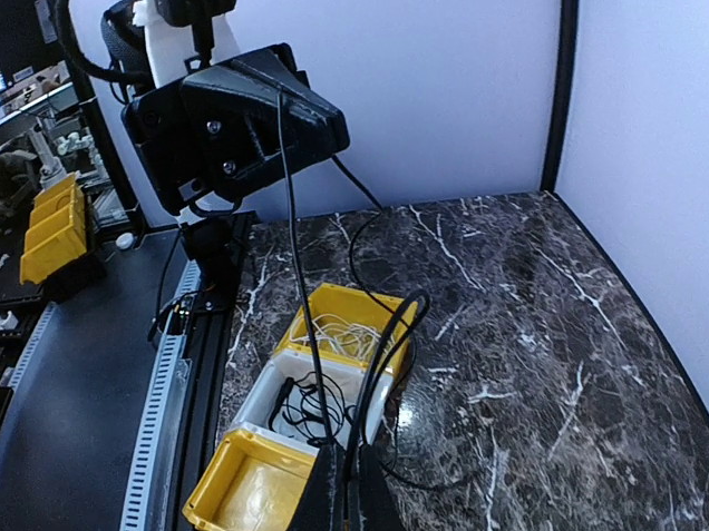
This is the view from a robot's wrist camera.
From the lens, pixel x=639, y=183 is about 54 centimeters away.
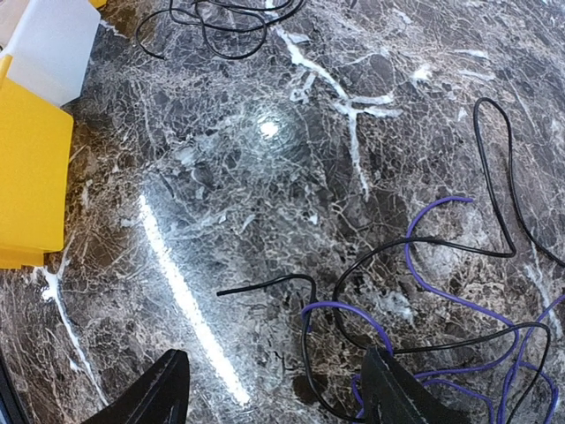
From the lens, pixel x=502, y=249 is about 11 centimeters away.
